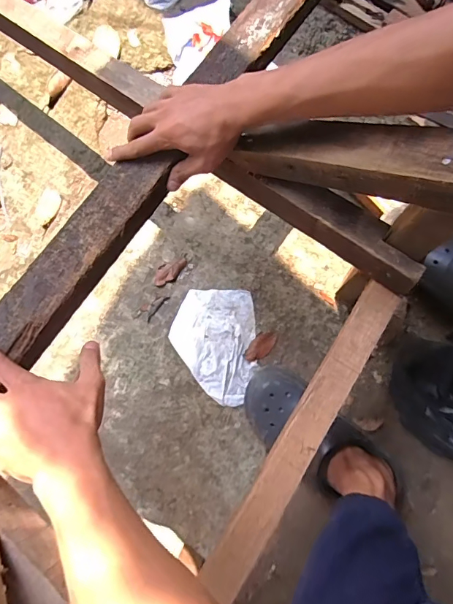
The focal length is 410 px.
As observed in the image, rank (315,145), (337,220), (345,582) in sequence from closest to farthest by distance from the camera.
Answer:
(345,582), (315,145), (337,220)

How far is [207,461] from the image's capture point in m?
0.738

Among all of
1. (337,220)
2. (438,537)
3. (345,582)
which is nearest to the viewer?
(345,582)

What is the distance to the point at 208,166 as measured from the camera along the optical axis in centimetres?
41.5

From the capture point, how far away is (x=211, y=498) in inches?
28.61

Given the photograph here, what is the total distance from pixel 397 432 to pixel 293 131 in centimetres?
55.1

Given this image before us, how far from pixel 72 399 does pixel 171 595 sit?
18.9 cm

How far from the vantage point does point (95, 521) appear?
295mm

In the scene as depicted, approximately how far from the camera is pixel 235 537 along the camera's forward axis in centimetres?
47.0

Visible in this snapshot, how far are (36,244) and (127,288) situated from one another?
0.710 ft

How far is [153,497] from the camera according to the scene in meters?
0.735

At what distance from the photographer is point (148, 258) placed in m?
0.797

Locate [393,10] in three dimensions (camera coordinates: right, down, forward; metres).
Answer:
(0.370, -0.645, 0.795)

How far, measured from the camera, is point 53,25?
54.0cm

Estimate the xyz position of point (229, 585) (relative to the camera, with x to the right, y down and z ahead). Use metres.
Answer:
(0.005, 0.270, 0.460)

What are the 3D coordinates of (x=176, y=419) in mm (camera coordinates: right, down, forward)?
(-83, 189, 749)

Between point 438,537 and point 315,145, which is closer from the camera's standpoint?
point 315,145

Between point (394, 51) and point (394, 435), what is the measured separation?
0.625m

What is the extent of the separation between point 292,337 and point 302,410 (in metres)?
0.287

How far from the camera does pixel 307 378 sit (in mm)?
752

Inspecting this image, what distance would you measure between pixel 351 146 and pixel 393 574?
0.352m

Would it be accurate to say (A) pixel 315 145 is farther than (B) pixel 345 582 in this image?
Yes

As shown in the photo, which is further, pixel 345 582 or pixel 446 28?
pixel 345 582
